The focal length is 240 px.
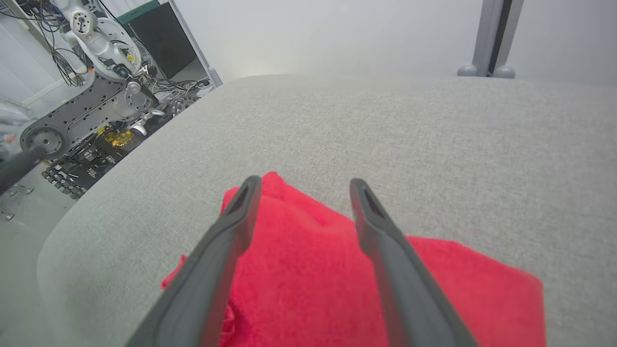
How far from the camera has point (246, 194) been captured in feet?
0.308

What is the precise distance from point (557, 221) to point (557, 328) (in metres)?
0.068

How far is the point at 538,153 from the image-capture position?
0.607 feet

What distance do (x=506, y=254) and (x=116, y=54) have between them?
1.075 meters

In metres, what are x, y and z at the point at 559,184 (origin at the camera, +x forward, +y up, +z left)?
(0.162, -0.010, -0.181)

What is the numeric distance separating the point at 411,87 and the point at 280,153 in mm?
193

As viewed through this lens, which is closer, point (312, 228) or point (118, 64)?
point (312, 228)

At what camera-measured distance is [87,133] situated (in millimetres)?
775

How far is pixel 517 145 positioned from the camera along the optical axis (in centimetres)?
19.5

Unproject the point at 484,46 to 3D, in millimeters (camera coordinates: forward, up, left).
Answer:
(486, 264, -375)

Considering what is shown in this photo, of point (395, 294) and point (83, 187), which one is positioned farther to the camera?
point (83, 187)

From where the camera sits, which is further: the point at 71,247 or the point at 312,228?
the point at 71,247

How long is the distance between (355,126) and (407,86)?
0.362 ft

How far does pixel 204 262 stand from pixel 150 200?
273 mm

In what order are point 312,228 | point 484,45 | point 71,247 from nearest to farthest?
point 312,228, point 71,247, point 484,45

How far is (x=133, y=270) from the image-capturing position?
0.223 meters

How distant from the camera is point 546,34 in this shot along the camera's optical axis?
1.362ft

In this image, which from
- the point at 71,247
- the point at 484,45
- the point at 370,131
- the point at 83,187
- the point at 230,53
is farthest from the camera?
the point at 230,53

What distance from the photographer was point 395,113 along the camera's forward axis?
269 millimetres

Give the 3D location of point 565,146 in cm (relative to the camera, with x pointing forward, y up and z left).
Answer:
(18.3, 2.0, -21.1)

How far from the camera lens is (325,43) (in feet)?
2.220

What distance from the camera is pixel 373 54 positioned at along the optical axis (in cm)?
62.2

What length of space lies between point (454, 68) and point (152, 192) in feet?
2.143
